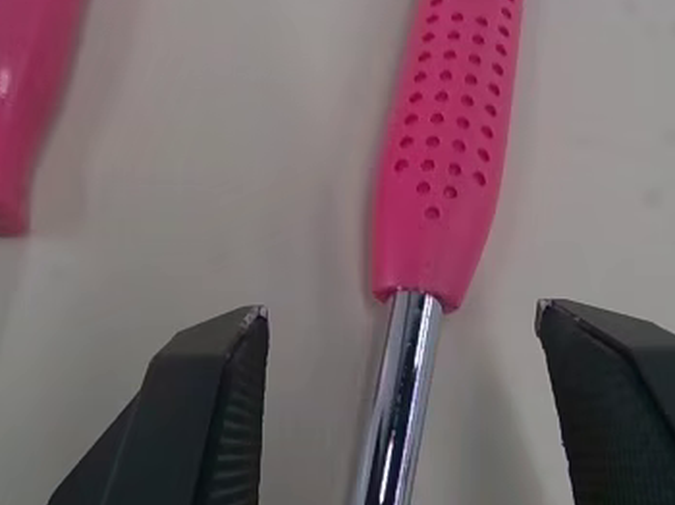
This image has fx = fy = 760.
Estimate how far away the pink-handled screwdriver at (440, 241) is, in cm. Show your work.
Actual span ≈ 1.9 cm
Opposite edges: (372, 230), (482, 249)
Apparent span = √((482 − 372)² + (249 − 230)²) = 112 px
Distance from the camera = focal length × actual span ÷ apparent span = 760 × 1.9 ÷ 112 = 12.9 cm
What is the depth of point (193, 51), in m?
0.149
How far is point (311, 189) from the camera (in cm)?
13.7
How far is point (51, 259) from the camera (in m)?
0.130
